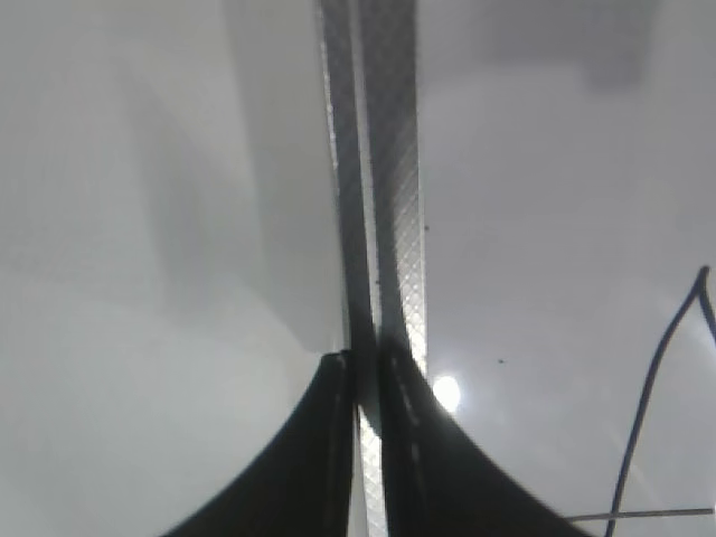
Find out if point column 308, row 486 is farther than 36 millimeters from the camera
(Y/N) Y
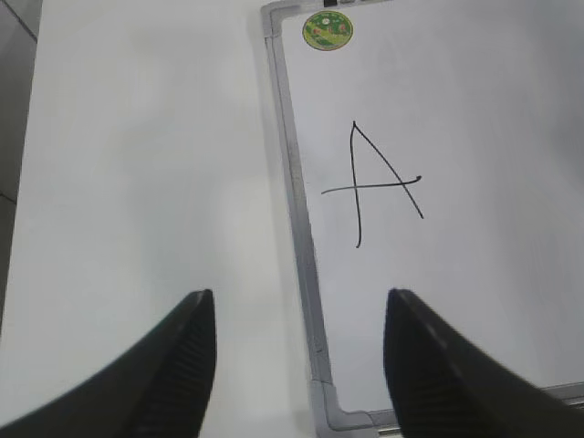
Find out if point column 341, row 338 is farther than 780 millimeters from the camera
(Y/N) N
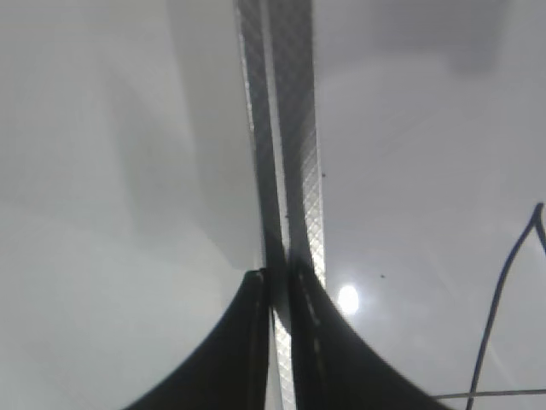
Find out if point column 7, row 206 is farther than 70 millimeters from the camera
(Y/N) Y
